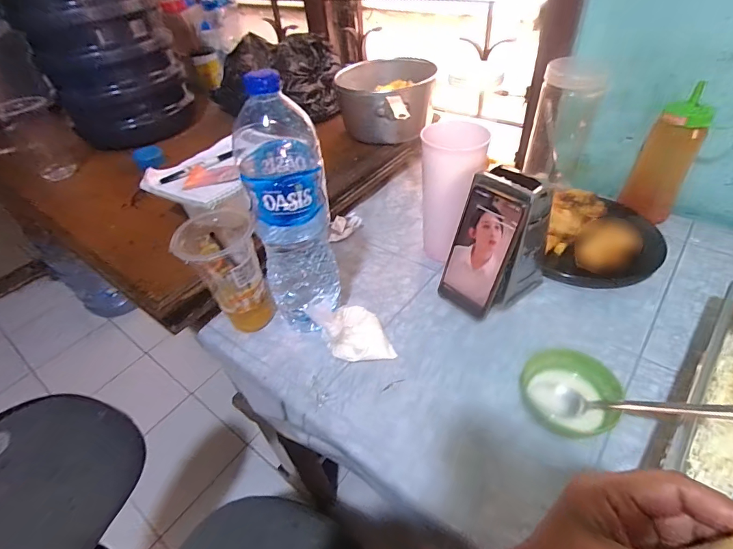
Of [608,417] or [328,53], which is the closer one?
[608,417]

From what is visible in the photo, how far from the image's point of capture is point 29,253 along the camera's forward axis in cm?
159.2

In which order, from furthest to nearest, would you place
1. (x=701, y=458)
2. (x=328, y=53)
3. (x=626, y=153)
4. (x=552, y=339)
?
(x=328, y=53), (x=626, y=153), (x=552, y=339), (x=701, y=458)

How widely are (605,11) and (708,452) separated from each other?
58.6 centimetres

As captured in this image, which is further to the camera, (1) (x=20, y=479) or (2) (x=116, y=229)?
(2) (x=116, y=229)

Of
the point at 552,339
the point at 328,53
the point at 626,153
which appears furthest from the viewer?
the point at 328,53

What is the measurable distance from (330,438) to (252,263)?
0.221 m

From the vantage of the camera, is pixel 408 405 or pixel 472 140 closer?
pixel 408 405

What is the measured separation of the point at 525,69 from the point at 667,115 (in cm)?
26.1

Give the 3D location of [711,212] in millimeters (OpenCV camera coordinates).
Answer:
(552, -100, 628)

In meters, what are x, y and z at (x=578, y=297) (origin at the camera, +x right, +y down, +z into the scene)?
(0.291, 0.031, 0.538)

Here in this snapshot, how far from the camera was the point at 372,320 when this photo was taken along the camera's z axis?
1.652 feet

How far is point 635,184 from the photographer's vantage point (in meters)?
0.622

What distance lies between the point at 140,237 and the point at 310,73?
474 millimetres

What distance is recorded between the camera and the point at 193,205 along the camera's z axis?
1.695 ft

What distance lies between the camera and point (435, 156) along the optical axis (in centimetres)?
51.5

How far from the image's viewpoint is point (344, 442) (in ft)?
1.374

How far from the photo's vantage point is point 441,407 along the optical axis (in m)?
0.438

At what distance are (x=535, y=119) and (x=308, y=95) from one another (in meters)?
0.446

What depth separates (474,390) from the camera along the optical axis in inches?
17.81

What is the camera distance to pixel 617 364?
45.6cm

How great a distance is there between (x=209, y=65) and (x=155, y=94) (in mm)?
236

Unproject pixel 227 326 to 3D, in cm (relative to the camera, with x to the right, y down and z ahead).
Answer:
(-19.6, 7.4, 55.2)
